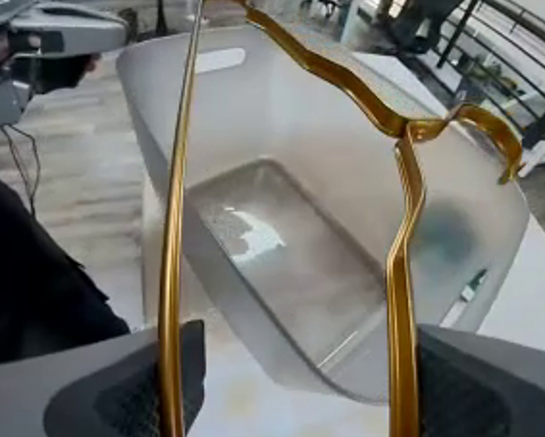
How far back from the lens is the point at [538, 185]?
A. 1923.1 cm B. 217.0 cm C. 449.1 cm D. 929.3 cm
B
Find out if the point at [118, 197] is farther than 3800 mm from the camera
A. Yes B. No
B
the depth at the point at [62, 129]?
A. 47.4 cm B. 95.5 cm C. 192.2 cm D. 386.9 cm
C
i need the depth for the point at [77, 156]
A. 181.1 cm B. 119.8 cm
A
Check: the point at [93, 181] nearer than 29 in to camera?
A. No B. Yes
A
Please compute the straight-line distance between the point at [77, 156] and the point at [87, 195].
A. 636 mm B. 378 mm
B
